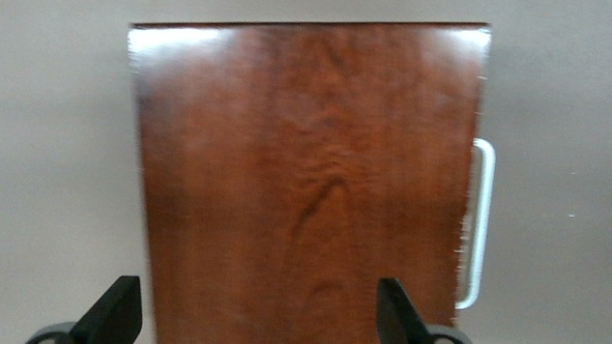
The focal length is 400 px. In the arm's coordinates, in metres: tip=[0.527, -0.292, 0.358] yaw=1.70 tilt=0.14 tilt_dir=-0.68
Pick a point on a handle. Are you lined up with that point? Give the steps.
Handle: pixel (479, 229)
Going straight down, the gripper lands at: (289, 191)
Gap right in the picture ≈ 0.230 m
Gap up in the picture ≈ -0.115 m
Picture right, in the arm's axes = (cos(yaw), sin(yaw)) = (cos(1.70), sin(1.70)) = (-0.129, 0.992)
Picture up, in the arm's axes = (-sin(yaw), cos(yaw)) = (-0.992, -0.129)
Move = gap right × picture right + gap up × picture up = 0.230 × (-0.129, 0.992) + (-0.115) × (-0.992, -0.129) = (0.084, 0.243) m
New position = tip + move = (0.527, -0.292) + (0.084, 0.243) = (0.611, -0.049) m
Length of the move = √(0.084² + 0.243²) = 0.257 m
Lined up (within 0.02 m)? 0.257 ≥ 0.02, so no
